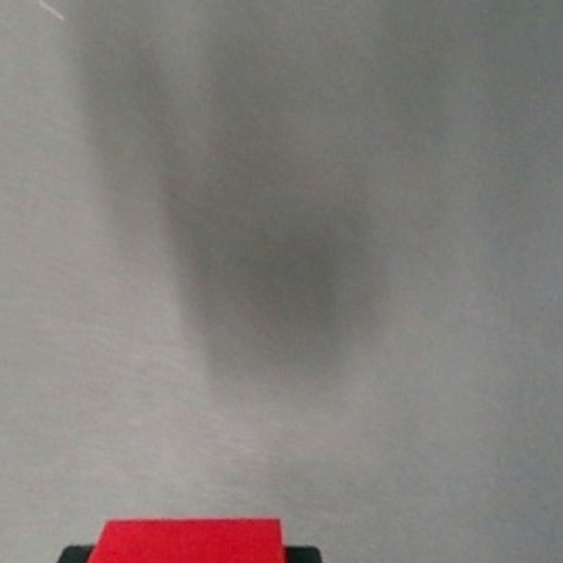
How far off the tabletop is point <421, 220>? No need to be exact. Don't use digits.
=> zero millimetres
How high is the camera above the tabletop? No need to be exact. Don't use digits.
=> two hundred two millimetres
